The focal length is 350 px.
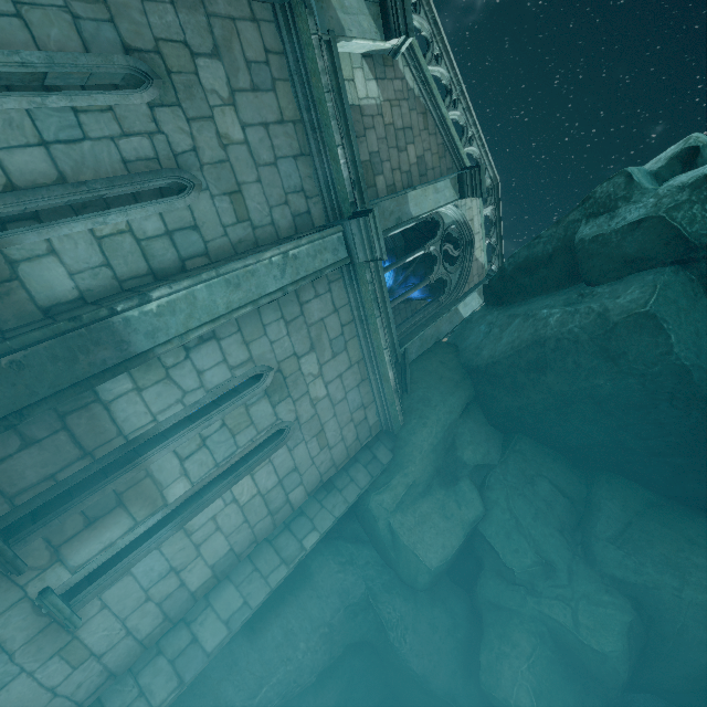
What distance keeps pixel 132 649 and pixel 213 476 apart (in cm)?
205

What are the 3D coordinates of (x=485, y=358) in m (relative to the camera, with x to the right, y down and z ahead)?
(2.83, 0.11, 7.59)

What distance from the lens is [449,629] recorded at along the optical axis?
261 inches

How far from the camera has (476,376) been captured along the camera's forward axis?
7773 millimetres

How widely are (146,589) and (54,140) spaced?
4718mm

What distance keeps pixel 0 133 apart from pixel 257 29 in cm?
301

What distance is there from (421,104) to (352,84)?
2.31 meters

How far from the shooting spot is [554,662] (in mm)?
5609

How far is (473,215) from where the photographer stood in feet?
33.5

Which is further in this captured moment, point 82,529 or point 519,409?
point 519,409

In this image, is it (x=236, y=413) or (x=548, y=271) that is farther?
(x=548, y=271)

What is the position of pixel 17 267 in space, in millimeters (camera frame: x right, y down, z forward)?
(-2849, -725, 2994)

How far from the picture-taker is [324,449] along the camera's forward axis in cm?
595

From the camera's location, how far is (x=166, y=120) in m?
3.64

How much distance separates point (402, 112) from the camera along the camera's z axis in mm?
7727

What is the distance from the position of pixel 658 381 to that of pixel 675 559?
300cm

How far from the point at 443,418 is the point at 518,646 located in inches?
150

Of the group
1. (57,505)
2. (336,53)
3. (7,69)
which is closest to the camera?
(7,69)

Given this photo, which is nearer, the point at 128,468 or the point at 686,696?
the point at 128,468

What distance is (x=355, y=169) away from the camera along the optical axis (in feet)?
21.0

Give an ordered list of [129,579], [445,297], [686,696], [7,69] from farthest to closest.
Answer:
[445,297], [686,696], [129,579], [7,69]

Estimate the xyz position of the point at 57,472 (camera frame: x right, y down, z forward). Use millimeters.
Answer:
(-2833, 1138, 3389)

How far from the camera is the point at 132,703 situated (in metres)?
3.96
